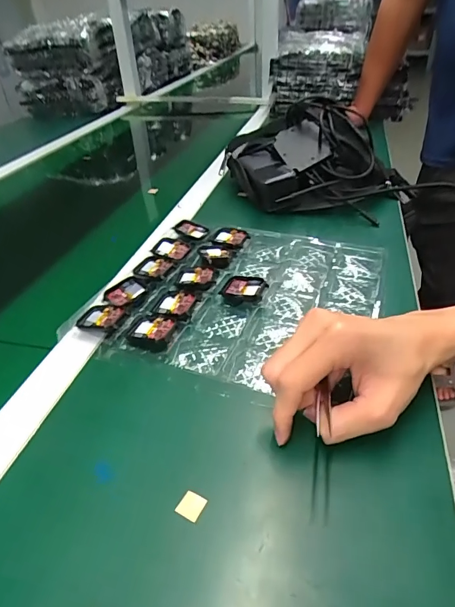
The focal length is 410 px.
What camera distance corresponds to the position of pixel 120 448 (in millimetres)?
319

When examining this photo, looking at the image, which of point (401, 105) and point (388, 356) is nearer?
point (388, 356)

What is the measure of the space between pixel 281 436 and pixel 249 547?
73 mm

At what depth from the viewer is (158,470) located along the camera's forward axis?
0.301 meters

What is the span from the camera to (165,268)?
473 millimetres

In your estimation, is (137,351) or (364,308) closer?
(137,351)

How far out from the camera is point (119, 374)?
0.362 m

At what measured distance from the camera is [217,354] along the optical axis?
37.1 cm

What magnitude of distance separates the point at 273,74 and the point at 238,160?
0.556 m

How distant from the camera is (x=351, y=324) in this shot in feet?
0.912

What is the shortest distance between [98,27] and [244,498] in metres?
1.453

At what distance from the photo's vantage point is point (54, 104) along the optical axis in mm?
1290

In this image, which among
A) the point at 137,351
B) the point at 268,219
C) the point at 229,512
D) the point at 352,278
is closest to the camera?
the point at 229,512

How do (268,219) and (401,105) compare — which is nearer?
(268,219)

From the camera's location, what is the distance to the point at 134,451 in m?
0.315

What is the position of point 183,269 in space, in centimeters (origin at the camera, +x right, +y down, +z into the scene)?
(-5.1, -3.9, 47.5)

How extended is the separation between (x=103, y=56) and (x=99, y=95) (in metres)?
0.128

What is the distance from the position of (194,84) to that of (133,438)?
91.52 inches

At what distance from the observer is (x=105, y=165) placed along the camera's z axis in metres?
1.353

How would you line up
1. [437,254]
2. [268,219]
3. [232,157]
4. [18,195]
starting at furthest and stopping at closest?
[18,195]
[437,254]
[232,157]
[268,219]

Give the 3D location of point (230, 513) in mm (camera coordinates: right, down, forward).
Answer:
(2, 134, 262)

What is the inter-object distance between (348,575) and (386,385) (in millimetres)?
117

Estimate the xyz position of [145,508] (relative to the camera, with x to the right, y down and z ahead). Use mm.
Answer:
(-57, 142, 282)
